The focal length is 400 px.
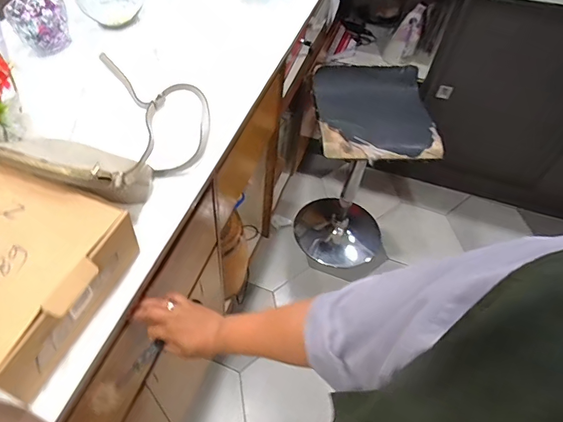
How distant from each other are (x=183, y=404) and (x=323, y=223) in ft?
2.961

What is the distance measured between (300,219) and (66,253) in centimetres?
132.2

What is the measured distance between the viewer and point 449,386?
213 mm

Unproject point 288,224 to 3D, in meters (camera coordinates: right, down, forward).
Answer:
(0.022, 0.059, 1.757)

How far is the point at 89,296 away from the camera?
521 millimetres

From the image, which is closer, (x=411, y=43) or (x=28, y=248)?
(x=28, y=248)

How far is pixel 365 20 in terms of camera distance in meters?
2.070

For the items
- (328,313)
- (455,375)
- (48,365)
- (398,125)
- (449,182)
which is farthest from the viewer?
(449,182)

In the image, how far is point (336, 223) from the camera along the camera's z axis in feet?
5.774

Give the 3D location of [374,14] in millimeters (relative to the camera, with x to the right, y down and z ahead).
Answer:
(446, -963, 2053)

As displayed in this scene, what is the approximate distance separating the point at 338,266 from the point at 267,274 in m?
0.296

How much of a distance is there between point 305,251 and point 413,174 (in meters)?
0.681

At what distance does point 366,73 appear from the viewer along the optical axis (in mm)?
1421

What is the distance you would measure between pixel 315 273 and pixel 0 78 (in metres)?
1.260

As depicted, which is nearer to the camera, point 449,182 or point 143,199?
point 143,199

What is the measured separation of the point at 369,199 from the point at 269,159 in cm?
73.0

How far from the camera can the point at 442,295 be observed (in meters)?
0.264

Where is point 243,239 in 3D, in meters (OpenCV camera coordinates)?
(-0.134, 0.098, 1.371)

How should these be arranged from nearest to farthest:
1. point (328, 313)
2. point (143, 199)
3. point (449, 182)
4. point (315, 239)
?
point (328, 313)
point (143, 199)
point (315, 239)
point (449, 182)

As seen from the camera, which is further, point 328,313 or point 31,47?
point 31,47

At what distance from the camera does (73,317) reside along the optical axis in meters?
0.500

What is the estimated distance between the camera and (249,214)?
153.8cm

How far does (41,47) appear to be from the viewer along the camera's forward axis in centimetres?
98.1
